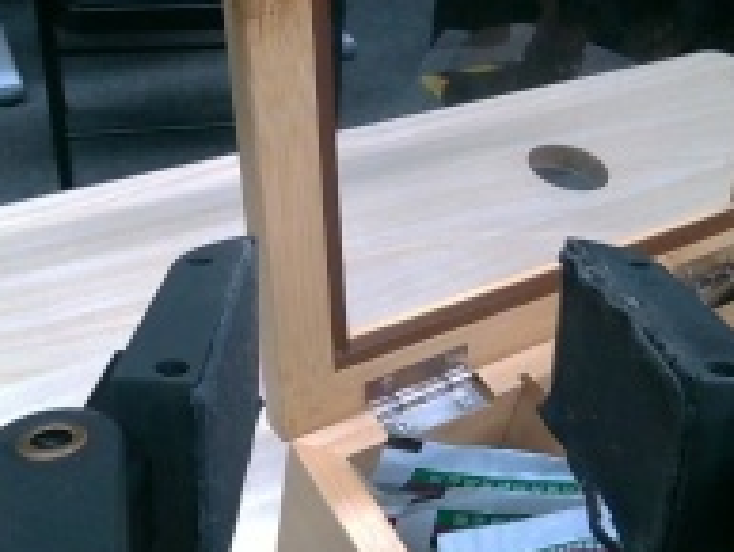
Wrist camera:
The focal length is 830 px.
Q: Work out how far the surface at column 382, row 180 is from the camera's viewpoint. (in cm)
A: 23.5 cm
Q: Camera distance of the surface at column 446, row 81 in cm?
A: 23.6 cm
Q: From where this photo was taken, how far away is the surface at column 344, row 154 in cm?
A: 22.5 cm
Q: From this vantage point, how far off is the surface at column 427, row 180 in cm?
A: 24.5 cm
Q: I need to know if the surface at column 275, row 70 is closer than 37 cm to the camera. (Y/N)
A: Y
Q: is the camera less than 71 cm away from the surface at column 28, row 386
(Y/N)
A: Y
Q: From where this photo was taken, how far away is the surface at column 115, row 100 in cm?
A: 166.5 cm
